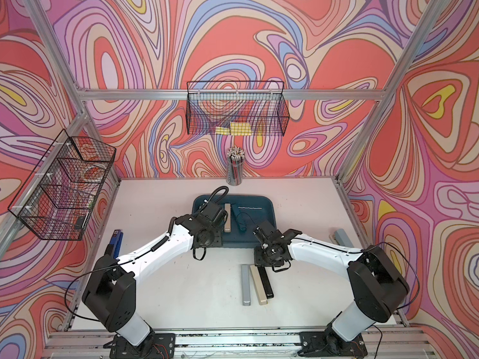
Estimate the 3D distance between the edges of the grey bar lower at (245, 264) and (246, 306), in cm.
14.7
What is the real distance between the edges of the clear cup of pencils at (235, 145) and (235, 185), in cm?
20.6
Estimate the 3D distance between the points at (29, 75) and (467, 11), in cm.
124.3
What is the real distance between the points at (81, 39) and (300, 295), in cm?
116.6
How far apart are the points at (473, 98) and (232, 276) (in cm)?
87.3
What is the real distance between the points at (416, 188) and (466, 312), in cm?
37.8
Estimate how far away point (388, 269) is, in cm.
47.8
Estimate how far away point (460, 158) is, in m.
0.642
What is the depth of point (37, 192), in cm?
67.9
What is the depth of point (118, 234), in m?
0.972
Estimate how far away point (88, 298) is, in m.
0.460
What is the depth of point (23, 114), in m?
0.672
